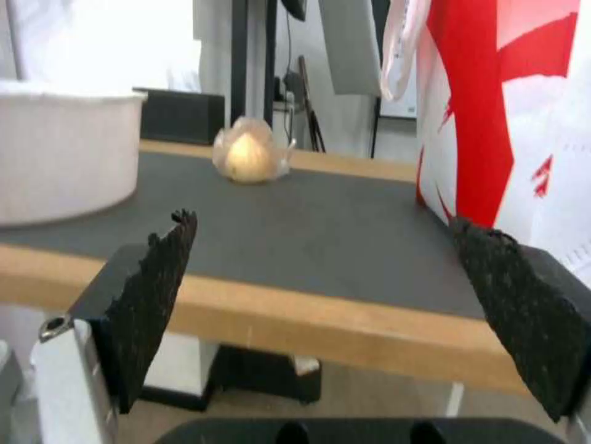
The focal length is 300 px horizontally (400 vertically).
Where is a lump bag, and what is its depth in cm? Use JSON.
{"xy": [250, 158], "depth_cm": 46.9}
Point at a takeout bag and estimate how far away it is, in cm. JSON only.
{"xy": [510, 117], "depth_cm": 23.4}
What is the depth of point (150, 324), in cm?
9.4
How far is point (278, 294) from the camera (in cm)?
22.8
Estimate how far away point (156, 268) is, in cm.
9.9
